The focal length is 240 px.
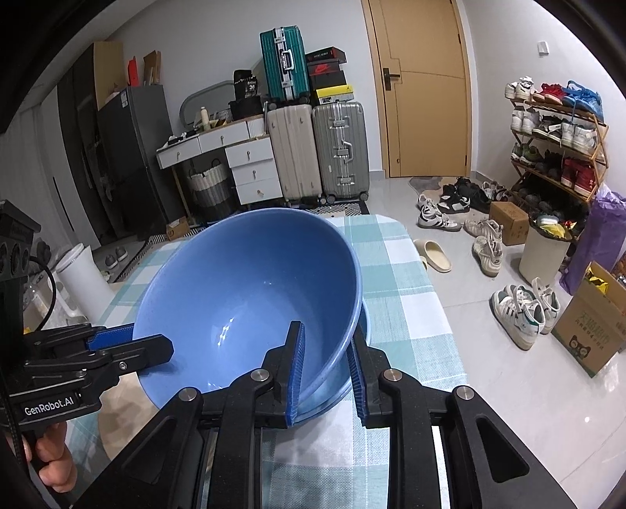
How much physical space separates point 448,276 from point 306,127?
1.440m

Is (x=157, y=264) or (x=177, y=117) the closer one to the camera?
(x=157, y=264)

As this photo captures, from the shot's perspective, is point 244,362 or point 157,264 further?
point 157,264

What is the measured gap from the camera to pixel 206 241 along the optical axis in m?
0.189

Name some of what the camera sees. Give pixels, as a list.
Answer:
- shoe rack (559, 141)
- white bin (544, 250)
- cardboard box (587, 329)

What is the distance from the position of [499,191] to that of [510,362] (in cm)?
159.3

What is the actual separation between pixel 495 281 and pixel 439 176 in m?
1.771

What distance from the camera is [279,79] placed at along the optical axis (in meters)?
1.381

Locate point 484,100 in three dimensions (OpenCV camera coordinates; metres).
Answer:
(1.662, -1.772, 1.598)

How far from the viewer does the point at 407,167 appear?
2344 millimetres

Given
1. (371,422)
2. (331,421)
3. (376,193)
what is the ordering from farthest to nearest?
(376,193) > (331,421) > (371,422)

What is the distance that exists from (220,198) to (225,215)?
178 mm

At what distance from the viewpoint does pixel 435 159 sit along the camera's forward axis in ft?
7.396

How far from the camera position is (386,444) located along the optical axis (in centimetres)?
20.3

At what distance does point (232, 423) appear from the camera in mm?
53

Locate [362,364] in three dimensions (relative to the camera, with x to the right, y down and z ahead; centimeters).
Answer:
(1.4, 3.5, 8.3)

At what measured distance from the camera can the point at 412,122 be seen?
6.617ft

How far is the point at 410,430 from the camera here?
51 mm
